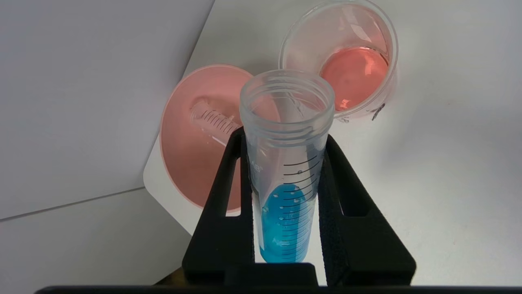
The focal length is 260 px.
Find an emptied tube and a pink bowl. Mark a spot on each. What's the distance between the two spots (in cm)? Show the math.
Emptied tube: pixel (216, 125), depth ≈ 29.4 cm
Pink bowl: pixel (191, 151), depth ≈ 32.6 cm
Offset in the image plane ≈ 4.8 cm
Depth offset = 32.6 - 29.4 = 3.2 cm
Straight-line distance = √(offset in the image plane² + depth offset²) = √(4.8² + 3.2²) = 5.8 cm
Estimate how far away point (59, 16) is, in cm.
22.6
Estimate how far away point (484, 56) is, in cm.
22.7
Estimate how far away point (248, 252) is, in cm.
6.9
